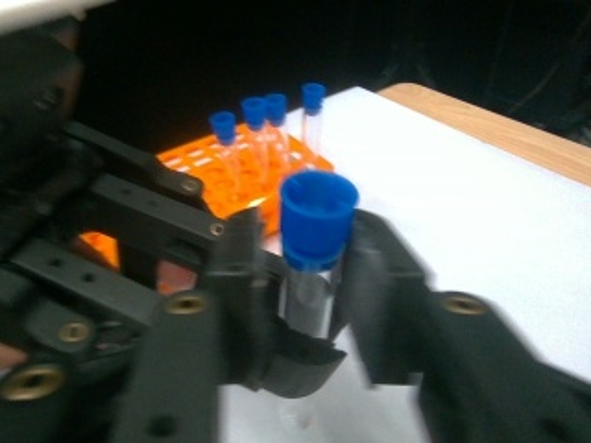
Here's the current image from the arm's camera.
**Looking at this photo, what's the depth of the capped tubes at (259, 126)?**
28.3 cm

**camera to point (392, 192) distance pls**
38.7 cm

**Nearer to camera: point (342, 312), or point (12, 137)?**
Point (12, 137)

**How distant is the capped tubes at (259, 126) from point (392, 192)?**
16.1 cm

